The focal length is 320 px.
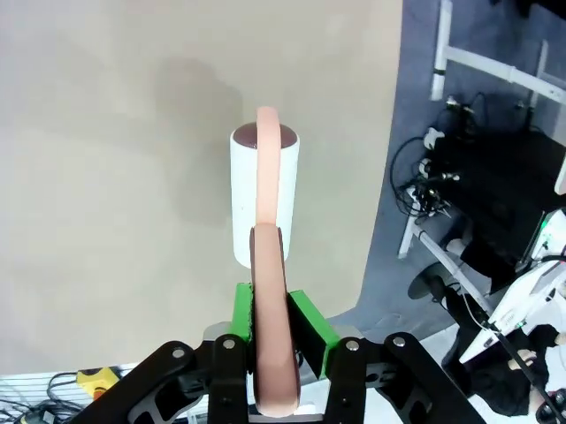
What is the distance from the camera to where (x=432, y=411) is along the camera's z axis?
74mm

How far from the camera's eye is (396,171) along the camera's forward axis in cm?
130.9

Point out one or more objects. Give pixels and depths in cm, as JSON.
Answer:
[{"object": "roller", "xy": [263, 200], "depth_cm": 17.1}, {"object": "bare table", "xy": [107, 177], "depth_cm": 22.8}]

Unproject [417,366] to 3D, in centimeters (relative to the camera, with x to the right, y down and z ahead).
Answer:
(4.4, 4.9, 9.1)

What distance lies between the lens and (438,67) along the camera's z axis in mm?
1058

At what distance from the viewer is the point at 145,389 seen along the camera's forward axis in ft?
0.26

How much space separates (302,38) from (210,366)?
22.6cm

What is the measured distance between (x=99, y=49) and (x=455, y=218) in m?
1.84

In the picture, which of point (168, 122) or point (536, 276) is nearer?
point (168, 122)

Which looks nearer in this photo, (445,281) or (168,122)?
(168,122)

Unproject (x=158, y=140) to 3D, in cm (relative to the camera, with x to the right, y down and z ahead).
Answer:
(-9.5, -5.9, 22.8)

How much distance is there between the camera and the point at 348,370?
3.59 inches

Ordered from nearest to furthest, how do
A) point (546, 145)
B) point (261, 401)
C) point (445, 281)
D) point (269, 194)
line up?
1. point (261, 401)
2. point (269, 194)
3. point (546, 145)
4. point (445, 281)

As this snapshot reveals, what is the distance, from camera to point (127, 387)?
79 millimetres

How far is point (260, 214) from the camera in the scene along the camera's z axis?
175mm

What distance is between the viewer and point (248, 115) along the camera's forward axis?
0.794 feet

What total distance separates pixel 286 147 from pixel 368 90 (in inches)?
5.43

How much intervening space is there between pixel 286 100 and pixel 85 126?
15.8 cm
